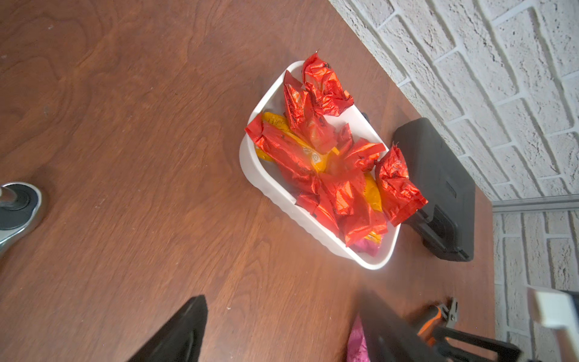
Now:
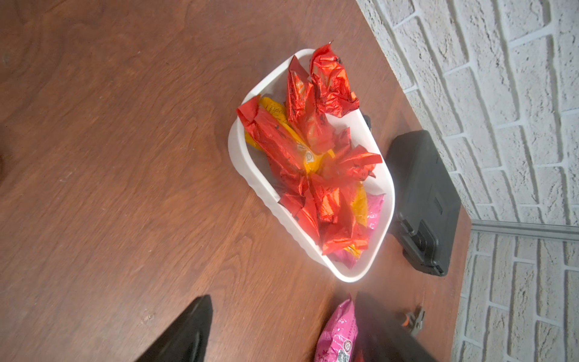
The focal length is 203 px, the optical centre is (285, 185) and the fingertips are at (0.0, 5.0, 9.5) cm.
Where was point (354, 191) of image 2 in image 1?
[364, 181]
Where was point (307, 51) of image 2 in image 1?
[298, 63]
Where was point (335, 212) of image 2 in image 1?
[350, 204]
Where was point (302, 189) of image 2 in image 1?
[315, 188]
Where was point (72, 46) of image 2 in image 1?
[97, 92]
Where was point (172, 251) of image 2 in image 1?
[197, 262]
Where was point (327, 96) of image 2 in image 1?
[323, 99]
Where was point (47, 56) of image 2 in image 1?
[78, 103]
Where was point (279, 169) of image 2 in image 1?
[290, 174]
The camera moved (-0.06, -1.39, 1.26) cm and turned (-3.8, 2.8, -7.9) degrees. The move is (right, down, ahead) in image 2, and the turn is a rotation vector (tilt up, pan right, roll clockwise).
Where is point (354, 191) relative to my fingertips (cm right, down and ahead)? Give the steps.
Same point in image 1: (364, 181)
Lens distortion: small, but non-square pixels can throw off triangulation
Depth by eye ≈ 22.9 cm
Right of the camera = (x - centre x) * depth / focal length = (354 - 285) * 22.9 / 203 = 7.8 cm
Down from the camera = (y - centre y) * depth / focal length = (191 - 185) * 22.9 / 203 = 0.7 cm
From the fingertips = (right, down, depth) - fingertips = (7.8, 0.7, 22.9) - (0.0, 5.0, 9.5) = (7.8, -4.3, 13.4) cm
Between the fingers? no
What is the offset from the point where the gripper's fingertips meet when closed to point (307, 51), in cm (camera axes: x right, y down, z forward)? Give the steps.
Same point in image 1: (298, 63)
Lens distortion: small
With the camera's turn undone = (298, 63) rotated by (3.8, -2.8, 7.9) degrees = (307, 47)
Shift in y = 47 - 51 = -4 px, too small to triangulate
Depth by eye ≈ 21.2 cm
Right of the camera ≈ 2.3 cm
Down from the camera ≈ -13.2 cm
From the fingertips = (right, down, depth) - fingertips = (2.3, -13.2, 21.2) - (0.0, 5.0, 9.5) = (2.3, -18.2, 11.7) cm
Between the fingers? no
